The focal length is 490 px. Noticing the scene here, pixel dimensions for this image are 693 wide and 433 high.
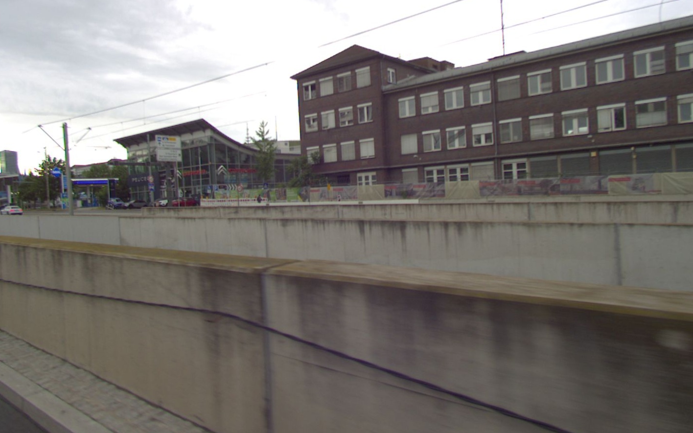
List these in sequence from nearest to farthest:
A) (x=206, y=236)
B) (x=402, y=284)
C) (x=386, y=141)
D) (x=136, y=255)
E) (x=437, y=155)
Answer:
(x=402, y=284), (x=206, y=236), (x=136, y=255), (x=437, y=155), (x=386, y=141)

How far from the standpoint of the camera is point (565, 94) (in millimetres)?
42202

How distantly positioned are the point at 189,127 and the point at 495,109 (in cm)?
4479

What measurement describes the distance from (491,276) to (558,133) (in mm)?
35442

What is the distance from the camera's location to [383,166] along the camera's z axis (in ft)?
173

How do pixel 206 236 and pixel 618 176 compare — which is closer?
pixel 206 236

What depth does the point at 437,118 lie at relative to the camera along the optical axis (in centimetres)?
4944

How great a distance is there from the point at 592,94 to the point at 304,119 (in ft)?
102

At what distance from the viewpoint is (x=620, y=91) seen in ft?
130

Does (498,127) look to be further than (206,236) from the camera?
Yes

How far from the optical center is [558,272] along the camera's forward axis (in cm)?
1065

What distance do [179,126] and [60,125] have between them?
36.1 meters

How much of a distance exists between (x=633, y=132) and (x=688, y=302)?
35121mm

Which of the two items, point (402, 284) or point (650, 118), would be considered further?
point (650, 118)

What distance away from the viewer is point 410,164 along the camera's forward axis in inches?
2037

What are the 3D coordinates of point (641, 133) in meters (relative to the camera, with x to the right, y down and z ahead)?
(22.89, -6.31, 39.14)

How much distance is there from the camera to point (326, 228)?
47.7ft

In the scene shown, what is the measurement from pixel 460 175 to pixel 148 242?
34.3m

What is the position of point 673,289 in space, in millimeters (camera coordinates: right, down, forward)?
(6034, 1311, 9431)

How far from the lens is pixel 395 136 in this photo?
52.5 metres

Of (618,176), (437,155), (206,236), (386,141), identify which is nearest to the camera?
(206,236)

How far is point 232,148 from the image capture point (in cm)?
7321

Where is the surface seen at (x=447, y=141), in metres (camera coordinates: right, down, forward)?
(10.02, -7.32, 49.08)
